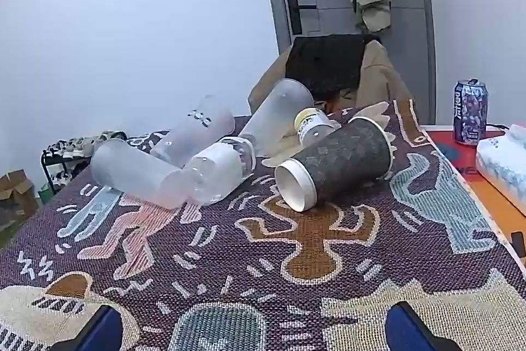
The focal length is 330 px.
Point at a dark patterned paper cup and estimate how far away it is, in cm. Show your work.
Pixel: (350, 157)
Opposite edges: (321, 140), (344, 189)
Span in the image = √((344 − 321)² + (189 − 140)²) = 54 px
Real span ≈ 6.4 cm
Distance from the camera = focal length × real span / span in the image = 330 × 6.4 / 54 = 39.1 cm
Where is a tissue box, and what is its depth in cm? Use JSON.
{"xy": [518, 164], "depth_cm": 31.8}
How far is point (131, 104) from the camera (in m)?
1.911
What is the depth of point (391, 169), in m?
0.451
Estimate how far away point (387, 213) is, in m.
0.363
